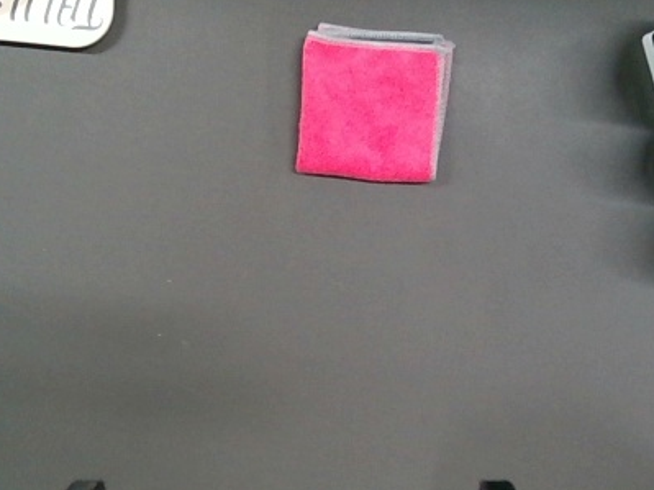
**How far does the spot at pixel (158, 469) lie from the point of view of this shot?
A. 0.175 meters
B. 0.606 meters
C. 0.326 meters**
B. 0.606 meters

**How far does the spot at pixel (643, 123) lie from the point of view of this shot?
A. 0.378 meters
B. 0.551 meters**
B. 0.551 meters

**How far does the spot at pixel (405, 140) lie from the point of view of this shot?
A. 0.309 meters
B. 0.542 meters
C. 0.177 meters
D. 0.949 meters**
B. 0.542 meters

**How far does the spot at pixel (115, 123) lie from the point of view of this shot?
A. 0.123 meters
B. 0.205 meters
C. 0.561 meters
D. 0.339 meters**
C. 0.561 meters

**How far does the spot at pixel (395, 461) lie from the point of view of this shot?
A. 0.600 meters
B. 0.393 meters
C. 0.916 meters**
A. 0.600 meters

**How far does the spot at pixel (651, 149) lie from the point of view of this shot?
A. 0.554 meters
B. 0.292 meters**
A. 0.554 meters

